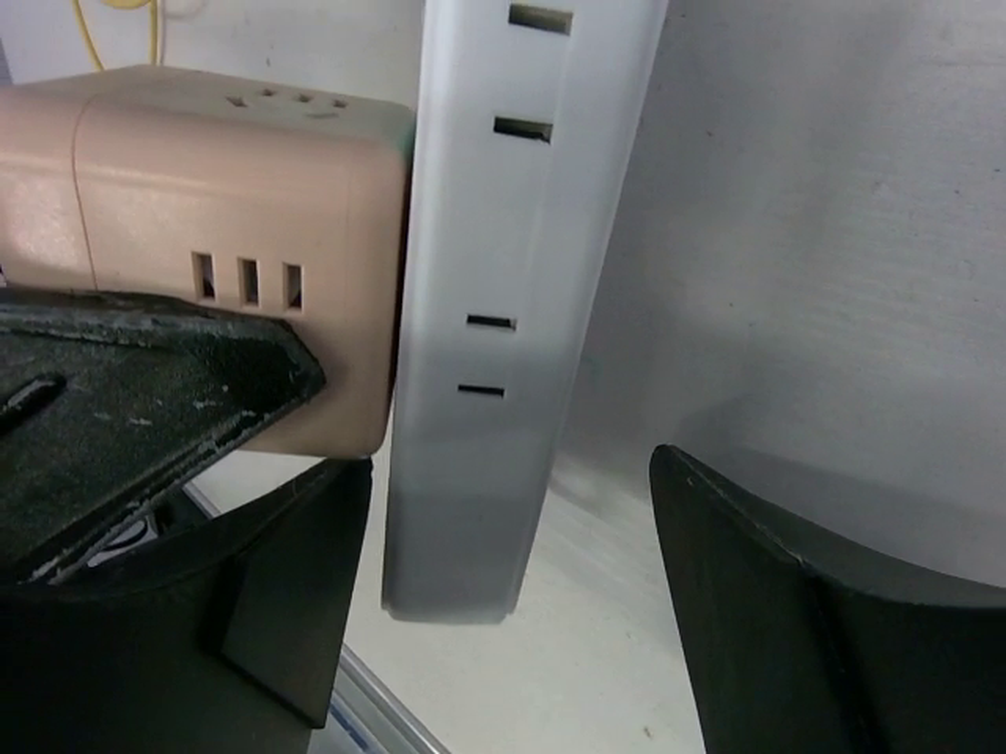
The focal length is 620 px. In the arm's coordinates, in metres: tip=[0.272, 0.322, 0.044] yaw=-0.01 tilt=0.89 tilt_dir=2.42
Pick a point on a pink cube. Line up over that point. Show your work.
Pink cube: at (205, 236)
Spot straight below the gripper: (593, 421)
Offset right in the image ≈ -0.001 m
Offset up in the image ≈ 0.058 m
Image right, in the arm's axes = (cos(yaw), sin(yaw)) = (cos(-0.01), sin(-0.01)) = (1.000, -0.010)
Image up, in the arm's axes = (-sin(yaw), cos(yaw)) = (0.010, 1.000)
Move = offset right · image right + offset up · image up = -0.001 · (1.000, -0.010) + 0.058 · (0.010, 1.000) = (0.000, 0.058) m
Goal = tip + move = (0.272, 0.322) + (0.000, 0.058) = (0.272, 0.380) m
Distance to move = √(0.000² + 0.058²) = 0.058 m
Lined up to begin with (within 0.02 m)? 0.058 ≥ 0.02, so no
